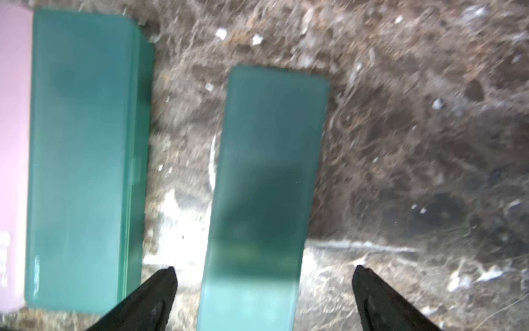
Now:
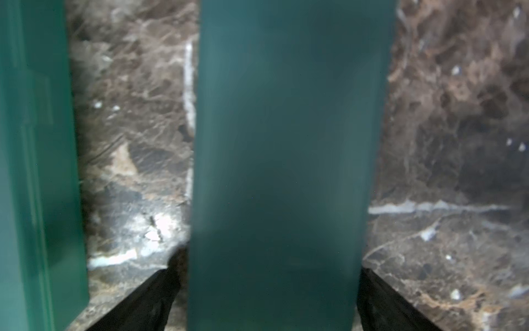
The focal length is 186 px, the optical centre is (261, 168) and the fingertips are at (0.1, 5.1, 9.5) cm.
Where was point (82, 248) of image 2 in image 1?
[141, 250]
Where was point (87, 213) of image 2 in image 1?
[145, 230]
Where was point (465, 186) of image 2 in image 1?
[384, 233]
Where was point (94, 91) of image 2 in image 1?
[159, 161]
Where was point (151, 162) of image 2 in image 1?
[186, 203]
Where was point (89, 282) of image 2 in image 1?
[142, 272]
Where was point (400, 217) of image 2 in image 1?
[340, 250]
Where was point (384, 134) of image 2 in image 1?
[329, 196]
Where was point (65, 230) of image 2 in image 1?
[135, 239]
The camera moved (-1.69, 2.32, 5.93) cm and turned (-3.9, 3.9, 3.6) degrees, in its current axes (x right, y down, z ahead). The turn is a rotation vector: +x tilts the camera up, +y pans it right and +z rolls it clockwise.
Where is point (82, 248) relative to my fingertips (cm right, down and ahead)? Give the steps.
Same point in image 1: (141, 250)
Lens distortion: small
With the camera's turn undone = (141, 250) rotated by (3.9, -3.9, -3.6) degrees = (131, 246)
Shift in x = 131 - 82 = 49 px
Pixels from centre = 131 - 261 = -130 px
Depth = (focal length * move right - pixels from centre * move ahead) / shift = (186 * (-1.69) - (-130) * 5.93) / 49 = (-314.34 - (-770.9)) / 49 = 456.56 / 49 = 9.3 cm
Right of the camera ~ -9.0 cm
Down from the camera ~ 3.8 cm
From the fingertips = (right, down, depth) - fingertips = (-9.0, 3.8, 9.3) - (0.1, 5.1, 9.5) = (-9.1, -1.3, -0.2) cm
Between the fingers? no
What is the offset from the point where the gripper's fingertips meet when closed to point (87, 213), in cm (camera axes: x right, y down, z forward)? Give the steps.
Same point in image 1: (145, 230)
Lens distortion: small
With the camera's turn undone = (145, 230) rotated by (3.9, -3.9, -3.6) degrees = (133, 226)
Shift in x = 133 - 87 = 46 px
Pixels from centre = 133 - 261 = -128 px
Depth = (focal length * move right - pixels from centre * move ahead) / shift = (186 * (-1.69) - (-128) * 5.93) / 46 = (-314.34 - (-759.04)) / 46 = 444.7 / 46 = 9.7 cm
Right of the camera ~ -9.1 cm
Down from the camera ~ 2.2 cm
From the fingertips = (right, down, depth) - fingertips = (-9.1, 2.2, 9.7) - (0.1, 5.1, 9.5) = (-9.2, -2.9, 0.2) cm
Between the fingers? no
